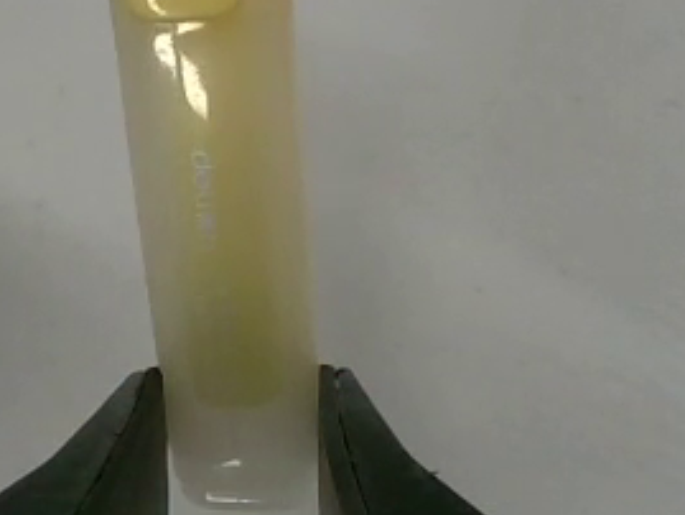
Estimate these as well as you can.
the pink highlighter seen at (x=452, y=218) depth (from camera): Not in frame.
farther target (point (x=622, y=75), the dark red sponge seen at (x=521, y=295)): Dark red sponge not visible.
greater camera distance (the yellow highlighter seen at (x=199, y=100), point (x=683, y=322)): Point (x=683, y=322).
